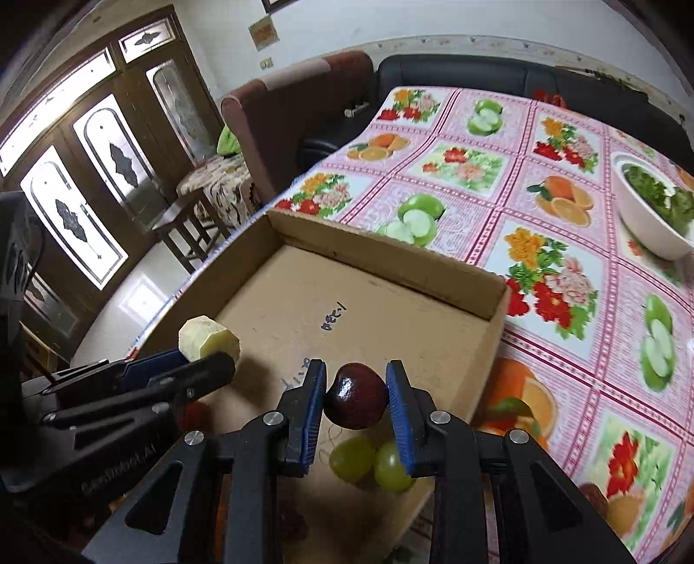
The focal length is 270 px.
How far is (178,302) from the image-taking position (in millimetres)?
181

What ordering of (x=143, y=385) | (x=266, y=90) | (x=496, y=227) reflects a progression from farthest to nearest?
(x=266, y=90)
(x=496, y=227)
(x=143, y=385)

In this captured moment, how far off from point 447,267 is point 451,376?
0.062 metres

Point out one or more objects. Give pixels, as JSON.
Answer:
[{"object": "fruit-print tablecloth", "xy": [564, 143]}]

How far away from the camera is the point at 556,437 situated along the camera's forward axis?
0.337 ft

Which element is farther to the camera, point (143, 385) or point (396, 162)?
point (396, 162)

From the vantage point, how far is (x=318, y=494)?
113 mm

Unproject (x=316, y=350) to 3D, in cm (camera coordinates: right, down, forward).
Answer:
(-2.4, 3.3, 16.7)

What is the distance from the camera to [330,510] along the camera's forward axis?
0.107 meters

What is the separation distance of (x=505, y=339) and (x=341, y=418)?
11.1 centimetres

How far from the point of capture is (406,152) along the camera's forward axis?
30.0 centimetres

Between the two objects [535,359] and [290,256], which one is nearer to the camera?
[535,359]

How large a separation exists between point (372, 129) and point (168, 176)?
113.72 inches

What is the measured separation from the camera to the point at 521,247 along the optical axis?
182 millimetres

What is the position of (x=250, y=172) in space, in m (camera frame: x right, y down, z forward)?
(-0.533, -0.652, 1.195)

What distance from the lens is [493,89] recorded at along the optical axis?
81.8 centimetres

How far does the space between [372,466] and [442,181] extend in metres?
0.260

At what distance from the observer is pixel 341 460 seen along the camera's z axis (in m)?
0.111
